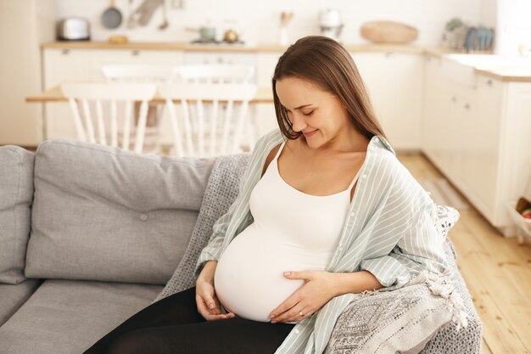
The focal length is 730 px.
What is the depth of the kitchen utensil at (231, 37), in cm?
626.2
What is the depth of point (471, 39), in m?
5.703
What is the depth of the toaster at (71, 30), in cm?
633.2
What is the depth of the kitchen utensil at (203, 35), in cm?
624.2
